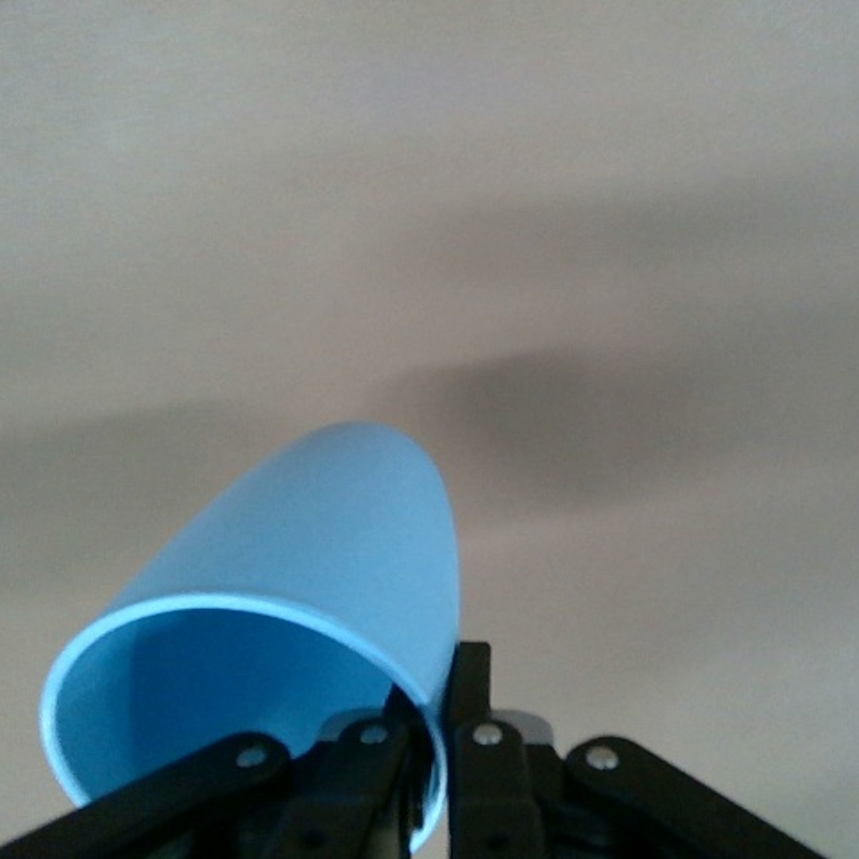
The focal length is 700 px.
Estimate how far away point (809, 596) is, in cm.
41.6
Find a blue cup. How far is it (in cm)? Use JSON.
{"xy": [306, 595], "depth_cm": 11.5}
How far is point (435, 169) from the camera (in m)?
0.290
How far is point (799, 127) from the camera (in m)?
0.304
